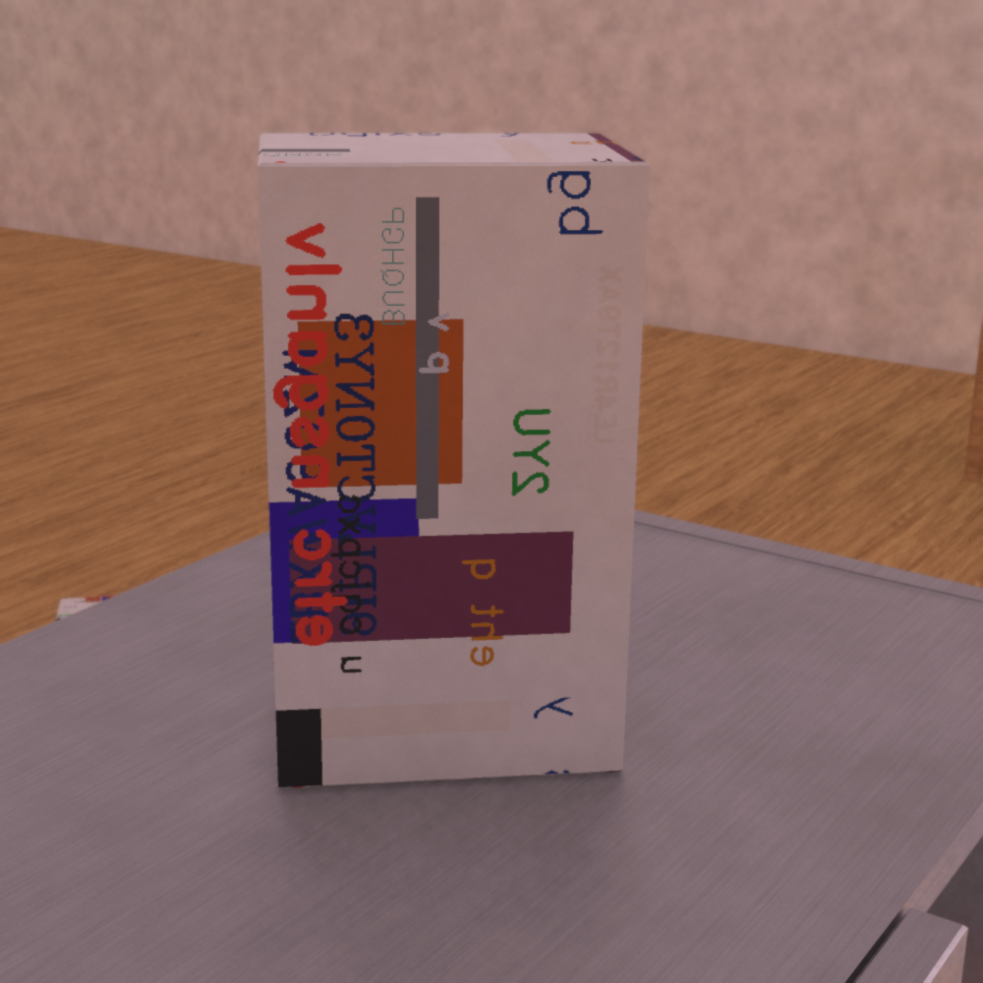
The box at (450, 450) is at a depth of 0.40 meters.
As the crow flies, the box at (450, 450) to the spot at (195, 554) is 1.99 meters.
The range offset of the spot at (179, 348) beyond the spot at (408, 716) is 3.08 meters.
